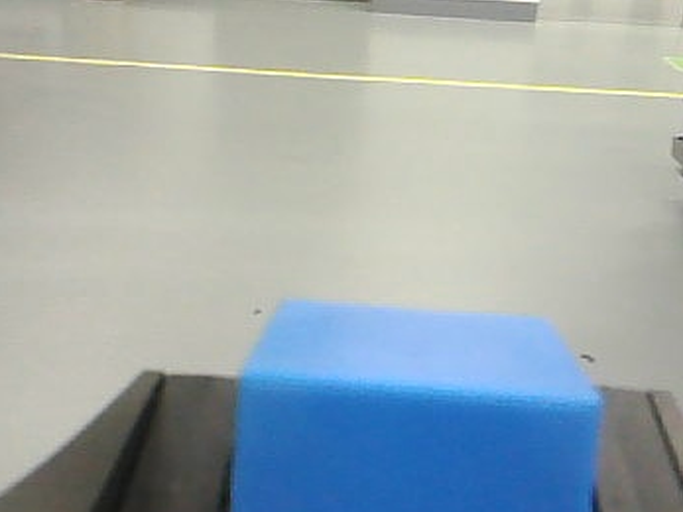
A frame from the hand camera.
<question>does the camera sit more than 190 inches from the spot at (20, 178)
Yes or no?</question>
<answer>No</answer>
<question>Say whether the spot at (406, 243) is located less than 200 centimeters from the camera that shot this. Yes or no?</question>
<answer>No</answer>
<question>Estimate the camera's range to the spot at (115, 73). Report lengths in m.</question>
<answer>About 3.741 meters.</answer>
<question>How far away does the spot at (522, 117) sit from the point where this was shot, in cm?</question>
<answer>Roughly 356.9 centimeters from the viewpoint.</answer>
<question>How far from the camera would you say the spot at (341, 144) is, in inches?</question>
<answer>Maybe 125.0 inches.</answer>
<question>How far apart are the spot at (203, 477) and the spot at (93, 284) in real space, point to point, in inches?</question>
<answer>Estimated: 86.3 inches.</answer>
